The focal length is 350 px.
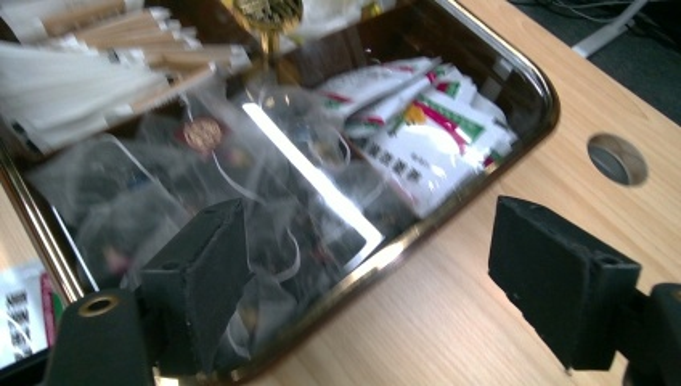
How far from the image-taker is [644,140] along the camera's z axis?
286 mm

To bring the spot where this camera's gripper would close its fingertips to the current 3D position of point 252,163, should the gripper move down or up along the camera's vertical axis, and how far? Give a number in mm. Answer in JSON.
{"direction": "up", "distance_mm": 19}

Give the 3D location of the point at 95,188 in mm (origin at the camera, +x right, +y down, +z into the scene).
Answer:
(-99, -2, 140)

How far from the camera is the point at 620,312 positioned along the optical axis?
0.211ft

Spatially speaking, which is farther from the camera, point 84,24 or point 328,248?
point 84,24

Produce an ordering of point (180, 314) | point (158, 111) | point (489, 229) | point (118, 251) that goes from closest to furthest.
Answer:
point (180, 314) < point (118, 251) < point (158, 111) < point (489, 229)

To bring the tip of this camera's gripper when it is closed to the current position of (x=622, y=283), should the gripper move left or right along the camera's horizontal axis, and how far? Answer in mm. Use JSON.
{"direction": "right", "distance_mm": 43}

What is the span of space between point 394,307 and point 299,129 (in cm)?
10.9

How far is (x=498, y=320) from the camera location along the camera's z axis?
19.8cm

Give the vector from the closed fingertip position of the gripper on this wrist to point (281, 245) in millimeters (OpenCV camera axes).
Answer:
(-33, 15, 32)

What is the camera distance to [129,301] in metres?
0.06

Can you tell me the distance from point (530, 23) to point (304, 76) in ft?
0.85

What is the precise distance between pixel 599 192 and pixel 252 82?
253 millimetres

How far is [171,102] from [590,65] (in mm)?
357

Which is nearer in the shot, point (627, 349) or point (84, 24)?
point (627, 349)

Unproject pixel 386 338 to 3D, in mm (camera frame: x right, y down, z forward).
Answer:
(25, 77, 184)

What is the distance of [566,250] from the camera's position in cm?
6.9

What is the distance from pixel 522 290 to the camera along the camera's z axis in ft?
0.27

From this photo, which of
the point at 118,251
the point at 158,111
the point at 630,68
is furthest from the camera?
the point at 630,68

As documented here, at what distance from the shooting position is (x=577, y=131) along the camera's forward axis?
0.915 feet

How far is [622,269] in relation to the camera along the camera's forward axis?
6.2cm

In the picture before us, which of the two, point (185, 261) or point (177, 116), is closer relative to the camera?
point (185, 261)

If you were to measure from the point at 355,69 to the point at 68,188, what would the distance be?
185mm

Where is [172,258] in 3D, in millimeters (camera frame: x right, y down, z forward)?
(-32, 12, 67)

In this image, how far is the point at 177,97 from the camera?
0.17 meters

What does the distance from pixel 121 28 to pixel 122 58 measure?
0.145 ft

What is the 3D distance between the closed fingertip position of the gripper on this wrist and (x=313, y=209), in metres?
0.04
